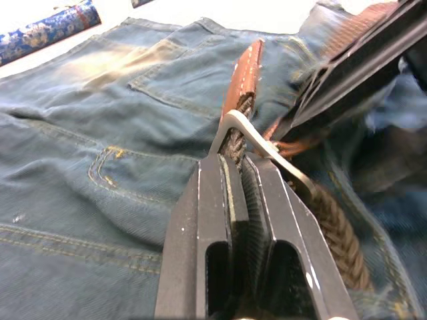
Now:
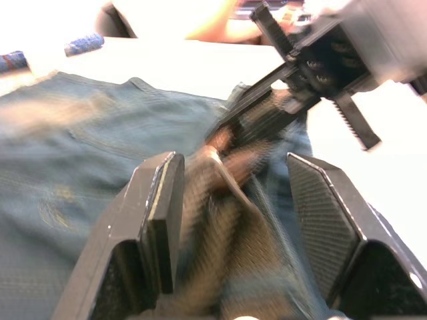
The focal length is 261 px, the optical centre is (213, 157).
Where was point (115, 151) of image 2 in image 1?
[173, 105]
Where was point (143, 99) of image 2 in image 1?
[211, 41]
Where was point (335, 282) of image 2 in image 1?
on the gripper
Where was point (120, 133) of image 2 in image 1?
[181, 83]
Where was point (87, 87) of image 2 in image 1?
[152, 32]
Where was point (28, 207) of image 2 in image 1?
[82, 167]
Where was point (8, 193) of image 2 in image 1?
[66, 150]
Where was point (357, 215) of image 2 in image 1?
on the gripper
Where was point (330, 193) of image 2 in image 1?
on the gripper
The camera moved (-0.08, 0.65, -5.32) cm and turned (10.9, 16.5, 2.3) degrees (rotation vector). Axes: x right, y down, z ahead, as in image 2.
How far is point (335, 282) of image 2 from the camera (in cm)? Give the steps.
In image 1: it moves with the camera, so can't triangulate
Estimated depth ≈ 6.5 cm
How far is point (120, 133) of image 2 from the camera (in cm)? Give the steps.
In image 1: (181, 83)
Lens distortion: small
With the camera's turn undone = (181, 83) rotated by (-10.9, -16.5, -2.3) degrees = (100, 134)
Disparity in x = 100 − 120 = -20 px
Pixels from centre = 100 − 213 = -113 px
Depth = (focal length × move right − pixels from centre × move ahead) ÷ disparity = (261 × (-0.08) − (-113) × (-5.32)) ÷ (-20) = (-20.88 − 601.16) ÷ (-20) = -622.04 ÷ (-20) = 31.1 cm
